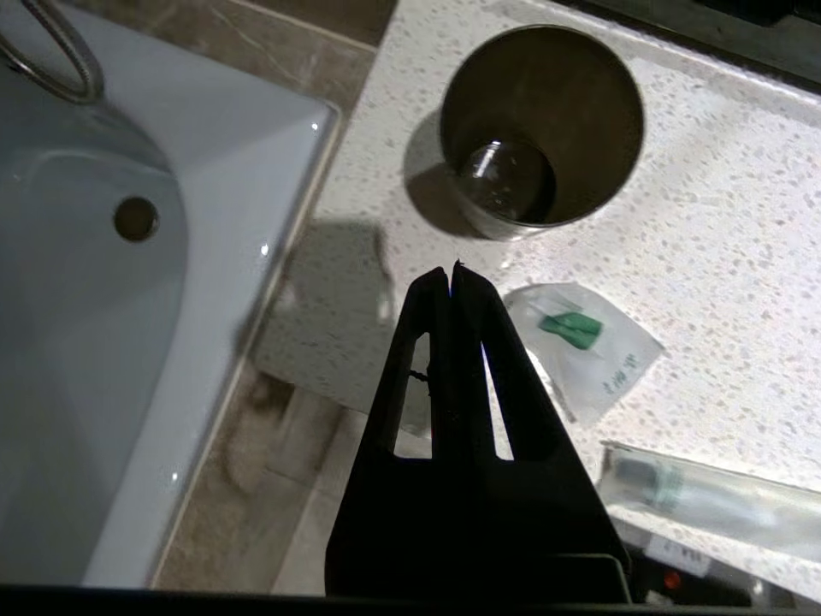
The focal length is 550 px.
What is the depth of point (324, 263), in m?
0.327
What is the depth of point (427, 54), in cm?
32.3
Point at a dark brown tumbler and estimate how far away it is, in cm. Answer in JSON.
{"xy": [540, 128], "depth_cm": 29.0}
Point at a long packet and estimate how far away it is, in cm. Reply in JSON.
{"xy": [763, 514], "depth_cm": 30.2}
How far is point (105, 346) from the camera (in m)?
0.646
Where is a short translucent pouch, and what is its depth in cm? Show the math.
Position in the image: (593, 347)
Opposite edges: (521, 287), (627, 394)
Size in the image = √((627 − 521)² + (394 − 287)²) = 151 px
True size ≈ 8.3 cm
Depth = focal length × true size ÷ size in the image = 550 × 8.3 ÷ 151 = 30.2 cm
